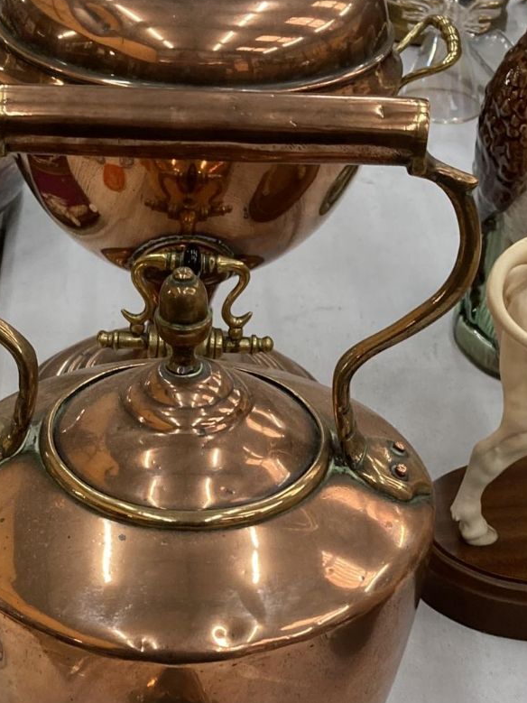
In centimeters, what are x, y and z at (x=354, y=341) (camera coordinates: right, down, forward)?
(9, -1, 130)

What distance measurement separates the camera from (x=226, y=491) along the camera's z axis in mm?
680

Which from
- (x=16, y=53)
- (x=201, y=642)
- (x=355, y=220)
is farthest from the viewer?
(x=355, y=220)

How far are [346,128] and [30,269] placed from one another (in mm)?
816

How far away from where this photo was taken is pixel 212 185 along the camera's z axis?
2.68 feet

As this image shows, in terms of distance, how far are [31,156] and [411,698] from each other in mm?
450

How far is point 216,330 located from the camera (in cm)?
73

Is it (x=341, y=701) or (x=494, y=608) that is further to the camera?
(x=494, y=608)

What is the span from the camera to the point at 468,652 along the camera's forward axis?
95 cm

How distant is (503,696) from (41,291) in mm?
652

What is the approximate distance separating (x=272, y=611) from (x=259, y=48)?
338 millimetres

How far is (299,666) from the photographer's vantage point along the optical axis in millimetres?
660

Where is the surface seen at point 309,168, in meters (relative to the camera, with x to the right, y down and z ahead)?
(0.03, -0.11, 0.84)

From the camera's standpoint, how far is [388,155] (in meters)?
0.61

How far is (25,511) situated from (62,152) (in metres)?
0.19

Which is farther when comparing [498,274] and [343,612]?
[498,274]

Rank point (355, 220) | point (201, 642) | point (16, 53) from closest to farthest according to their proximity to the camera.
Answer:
1. point (201, 642)
2. point (16, 53)
3. point (355, 220)

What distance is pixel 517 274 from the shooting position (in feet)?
2.91

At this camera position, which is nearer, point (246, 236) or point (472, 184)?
point (472, 184)

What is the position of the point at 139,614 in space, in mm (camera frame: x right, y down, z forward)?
(-62, 131, 637)

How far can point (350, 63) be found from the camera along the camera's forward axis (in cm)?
83

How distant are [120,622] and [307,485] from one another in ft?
0.42

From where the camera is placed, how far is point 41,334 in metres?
1.26
